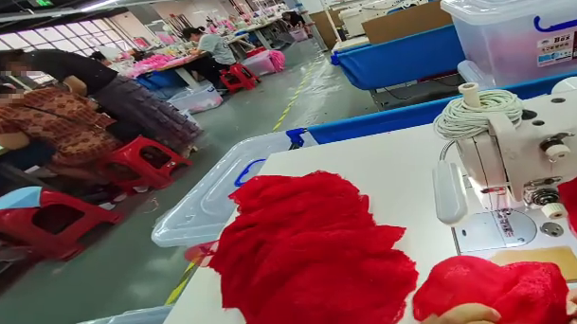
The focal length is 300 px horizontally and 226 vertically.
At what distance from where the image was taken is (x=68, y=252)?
281.6cm

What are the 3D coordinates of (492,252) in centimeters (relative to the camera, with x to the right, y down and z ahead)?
(23.8, 14.7, 32.5)

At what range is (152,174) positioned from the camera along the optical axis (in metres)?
3.06

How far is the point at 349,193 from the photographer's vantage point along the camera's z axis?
452 millimetres

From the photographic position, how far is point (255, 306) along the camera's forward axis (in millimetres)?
395

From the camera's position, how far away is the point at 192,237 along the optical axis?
0.90m

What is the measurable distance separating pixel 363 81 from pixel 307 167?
1.19 metres

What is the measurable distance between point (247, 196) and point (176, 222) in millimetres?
561

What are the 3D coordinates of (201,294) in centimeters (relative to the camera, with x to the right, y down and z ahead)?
(-10.3, 23.0, 49.5)

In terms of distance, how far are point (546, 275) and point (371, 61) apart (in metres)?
1.68

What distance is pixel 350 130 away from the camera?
873 mm

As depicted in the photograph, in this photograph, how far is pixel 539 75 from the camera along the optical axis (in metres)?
0.68

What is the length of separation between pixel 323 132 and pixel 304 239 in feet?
1.87

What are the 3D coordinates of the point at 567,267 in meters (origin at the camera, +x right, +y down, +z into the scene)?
(0.292, 0.156, 0.271)

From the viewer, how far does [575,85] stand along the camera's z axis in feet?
0.76

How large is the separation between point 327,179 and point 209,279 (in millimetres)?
239

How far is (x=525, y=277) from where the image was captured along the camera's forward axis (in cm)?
22.8
